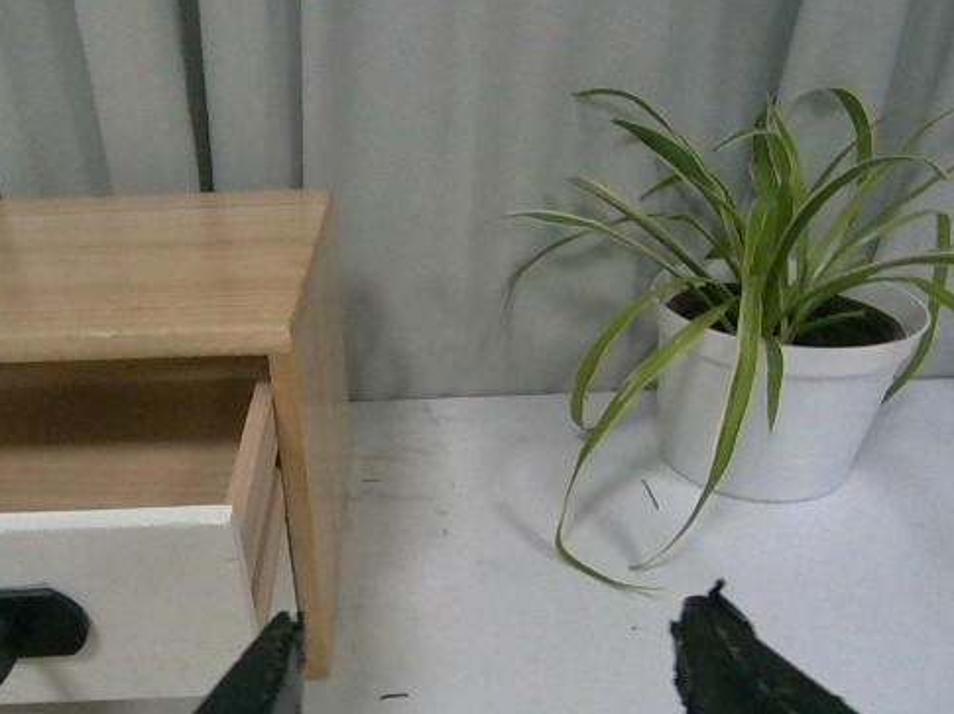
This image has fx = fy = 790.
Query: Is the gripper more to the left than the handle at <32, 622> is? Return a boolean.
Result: false
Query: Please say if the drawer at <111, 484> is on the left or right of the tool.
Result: Confirmed: left.
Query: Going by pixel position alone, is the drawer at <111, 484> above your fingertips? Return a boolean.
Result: True.
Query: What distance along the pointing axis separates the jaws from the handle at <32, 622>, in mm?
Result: Approx. 111 mm.
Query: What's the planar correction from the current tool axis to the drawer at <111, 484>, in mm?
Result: The gripper should go 145 mm left and 138 mm down.
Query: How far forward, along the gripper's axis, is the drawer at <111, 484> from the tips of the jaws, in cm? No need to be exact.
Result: Still 24 cm.
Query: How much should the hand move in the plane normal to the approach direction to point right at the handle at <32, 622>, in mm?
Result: The alignment correction needed for the handle at <32, 622> in the gripper frame is 123 mm left and 104 mm down.
